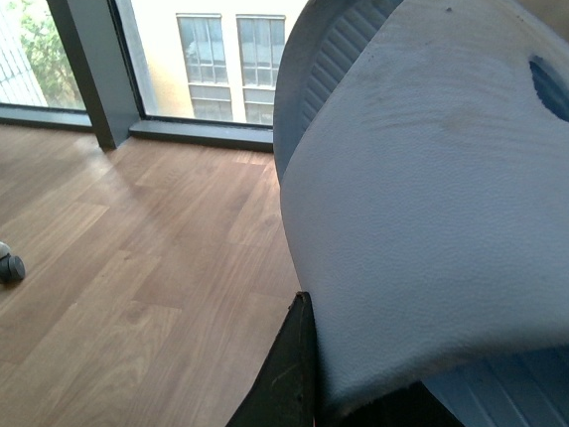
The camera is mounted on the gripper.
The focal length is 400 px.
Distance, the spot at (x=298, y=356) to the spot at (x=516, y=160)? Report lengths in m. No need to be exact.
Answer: 0.05m
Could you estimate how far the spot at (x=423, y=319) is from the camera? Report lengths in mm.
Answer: 63mm
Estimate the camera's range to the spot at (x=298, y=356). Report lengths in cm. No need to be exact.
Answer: 7cm
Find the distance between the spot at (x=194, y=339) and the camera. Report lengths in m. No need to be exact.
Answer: 0.67m
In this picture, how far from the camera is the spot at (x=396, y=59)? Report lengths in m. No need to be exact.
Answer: 0.09m
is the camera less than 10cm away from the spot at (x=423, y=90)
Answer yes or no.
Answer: yes
